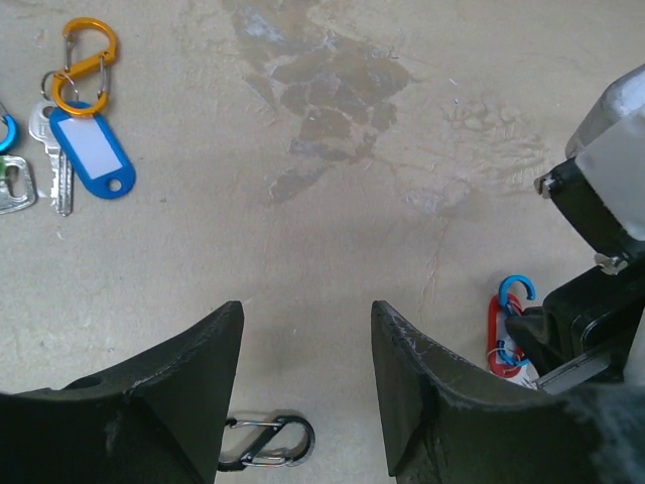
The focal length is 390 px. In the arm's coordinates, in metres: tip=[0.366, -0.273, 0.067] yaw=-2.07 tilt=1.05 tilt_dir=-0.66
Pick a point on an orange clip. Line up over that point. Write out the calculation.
Orange clip: pixel (104, 59)
Where the gripper would land: (282, 314)
Error right in the picture ~ -0.091 m
Error up in the picture ~ 0.118 m
Picture right, in the arm's axes = (cos(yaw), sin(yaw)) = (cos(-2.07), sin(-2.07)) = (-0.479, -0.878)
Picture up, in the arm's axes = (-sin(yaw), cos(yaw)) = (0.878, -0.479)
Move = error right * picture right + error up * picture up = -0.091 * (-0.479, -0.878) + 0.118 * (0.878, -0.479) = (0.147, 0.023) m
Target = tip + move = (0.366, -0.273) + (0.147, 0.023) = (0.513, -0.250) m
Distance to move = sqrt(0.147**2 + 0.023**2) = 0.149 m
Lined up already (within 0.02 m)? 0.149 >= 0.02, so no
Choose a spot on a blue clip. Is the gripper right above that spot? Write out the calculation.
Blue clip: pixel (507, 282)
Where the gripper would land: (282, 314)
Error right in the picture ~ 0.130 m
Error up in the picture ~ 0.018 m
Picture right, in the arm's axes = (cos(yaw), sin(yaw)) = (cos(-2.07), sin(-2.07)) = (-0.479, -0.878)
Picture up, in the arm's axes = (-sin(yaw), cos(yaw)) = (0.878, -0.479)
Move = error right * picture right + error up * picture up = 0.130 * (-0.479, -0.878) + 0.018 * (0.878, -0.479) = (-0.046, -0.123) m
Target = tip + move = (0.366, -0.273) + (-0.046, -0.123) = (0.320, -0.396) m
Distance to move = sqrt((-0.046)**2 + (-0.123)**2) = 0.131 m
Lined up (within 0.02 m)? 0.131 >= 0.02, so no
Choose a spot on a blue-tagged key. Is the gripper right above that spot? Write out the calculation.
Blue-tagged key: pixel (88, 141)
Where the gripper would land: (282, 314)
Error right in the picture ~ -0.093 m
Error up in the picture ~ 0.077 m
Picture right, in the arm's axes = (cos(yaw), sin(yaw)) = (cos(-2.07), sin(-2.07)) = (-0.479, -0.878)
Picture up, in the arm's axes = (-sin(yaw), cos(yaw)) = (0.878, -0.479)
Move = error right * picture right + error up * picture up = -0.093 * (-0.479, -0.878) + 0.077 * (0.878, -0.479) = (0.112, 0.045) m
Target = tip + move = (0.366, -0.273) + (0.112, 0.045) = (0.478, -0.228) m
Distance to move = sqrt(0.112**2 + 0.045**2) = 0.121 m
Lined up (within 0.02 m)? 0.121 >= 0.02, so no
